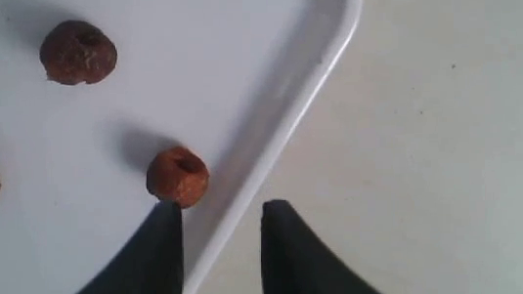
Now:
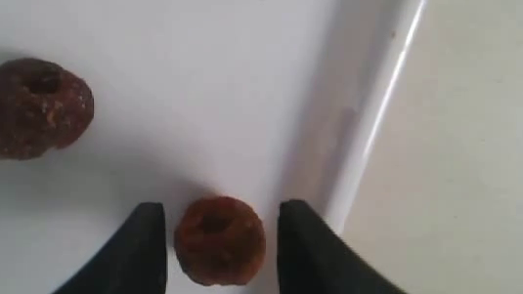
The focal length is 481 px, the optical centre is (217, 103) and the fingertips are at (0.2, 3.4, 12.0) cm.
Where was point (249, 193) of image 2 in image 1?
[205, 152]
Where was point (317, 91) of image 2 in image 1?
[262, 89]
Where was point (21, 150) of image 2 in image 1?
[64, 78]
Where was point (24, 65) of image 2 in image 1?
[80, 25]
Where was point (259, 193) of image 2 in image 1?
[212, 154]
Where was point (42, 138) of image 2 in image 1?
[79, 73]
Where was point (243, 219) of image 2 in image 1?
[197, 168]
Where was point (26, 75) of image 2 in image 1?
[80, 31]
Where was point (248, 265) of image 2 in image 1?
[194, 194]
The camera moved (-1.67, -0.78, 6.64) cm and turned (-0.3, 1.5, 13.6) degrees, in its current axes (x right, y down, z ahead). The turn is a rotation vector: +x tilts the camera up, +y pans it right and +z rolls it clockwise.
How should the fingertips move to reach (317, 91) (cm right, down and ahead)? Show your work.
Same point in image 1: (262, 89)
Lens distortion: small
Corrected for the turn = (262, 89) rotated by (0.3, -1.5, -13.6) degrees = (245, 78)
Parallax in x = 245 - 317 = -72 px
Pixels from centre = 245 - 217 = 28 px
Depth = (focal length · move right - pixels from centre · move ahead) / parallax = (481 · (-1.67) - 28 · 6.64) / (-72) = (-803.27 - 185.92) / (-72) = -989.19 / (-72) = 13.7 cm
Right of the camera = (x - centre x) · depth / focal length = (317 - 217) · 13.7 / 481 = 2.8 cm
Down from the camera = (y - centre y) · depth / focal length = (91 - 103) · 13.7 / 481 = -0.3 cm
From the fingertips = (right, down, depth) - fingertips = (2.8, -0.3, 13.7) - (0.2, 3.4, 12.0) = (2.6, -3.7, 1.7) cm
Between the fingers? no
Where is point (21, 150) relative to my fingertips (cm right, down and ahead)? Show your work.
Same point in image 1: (64, 78)
Lens distortion: small
Corrected for the turn = (64, 78) rotated by (0.3, -1.5, -13.6) degrees = (48, 114)
Parallax in y = 114 - 150 = -36 px
Pixels from centre = 114 - 103 = 11 px
Depth = (focal length · move down - pixels from centre · move ahead) / parallax = (481 · (-0.78) - 11 · 6.64) / (-36) = (-375.18 - 73.04) / (-36) = -448.22 / (-36) = 12.5 cm
Right of the camera = (x - centre x) · depth / focal length = (21 - 217) · 12.5 / 481 = -5.1 cm
Down from the camera = (y - centre y) · depth / focal length = (150 - 103) · 12.5 / 481 = 1.2 cm
From the fingertips = (right, down, depth) - fingertips = (-5.1, 1.2, 12.5) - (0.2, 3.4, 12.0) = (-5.3, -2.2, 0.5) cm
Between the fingers? no
